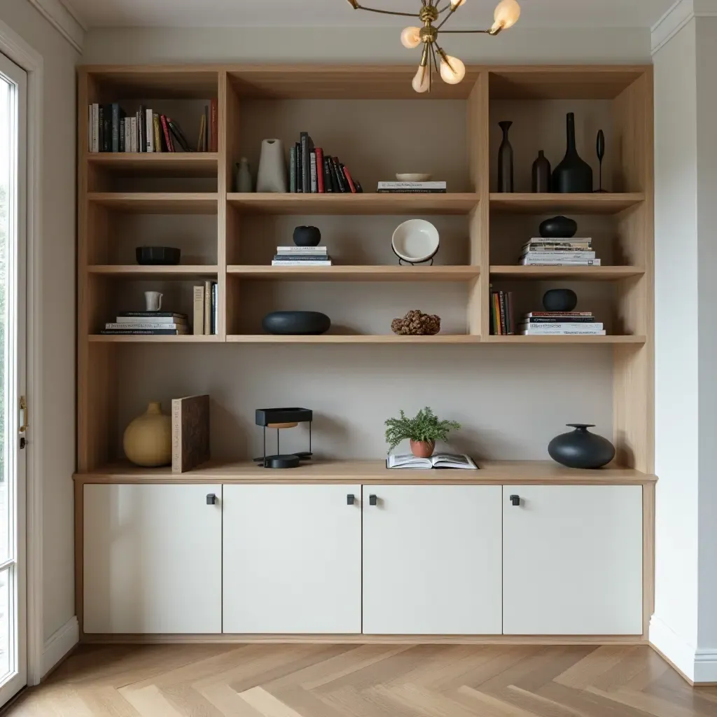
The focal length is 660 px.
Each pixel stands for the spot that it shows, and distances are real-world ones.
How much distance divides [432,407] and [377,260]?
0.77 m

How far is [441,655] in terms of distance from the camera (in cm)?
276

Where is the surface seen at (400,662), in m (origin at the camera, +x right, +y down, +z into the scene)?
(0.17, 1.24, 2.70)

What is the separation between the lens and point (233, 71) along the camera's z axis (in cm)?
288

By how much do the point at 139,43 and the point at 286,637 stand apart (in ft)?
8.86

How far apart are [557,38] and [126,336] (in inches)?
91.8

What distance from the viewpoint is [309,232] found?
296 cm

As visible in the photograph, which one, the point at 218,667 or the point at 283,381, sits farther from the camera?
the point at 283,381

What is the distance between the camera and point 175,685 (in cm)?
250

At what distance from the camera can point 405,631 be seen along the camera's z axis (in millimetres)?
2838

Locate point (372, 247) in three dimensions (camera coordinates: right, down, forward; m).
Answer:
(0.07, -0.54, 3.23)

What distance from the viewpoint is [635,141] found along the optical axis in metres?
2.99

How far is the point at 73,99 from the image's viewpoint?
2879mm

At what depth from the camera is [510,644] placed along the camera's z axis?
286 cm

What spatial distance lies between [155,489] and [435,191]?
1.79 meters

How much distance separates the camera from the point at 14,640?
244 cm

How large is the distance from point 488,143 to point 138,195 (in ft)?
5.09

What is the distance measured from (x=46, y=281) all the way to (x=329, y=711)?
194 cm

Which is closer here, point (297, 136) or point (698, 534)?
point (698, 534)

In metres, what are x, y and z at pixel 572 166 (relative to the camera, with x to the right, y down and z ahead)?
(0.96, -0.86, 2.97)

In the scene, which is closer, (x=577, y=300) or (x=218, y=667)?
(x=218, y=667)
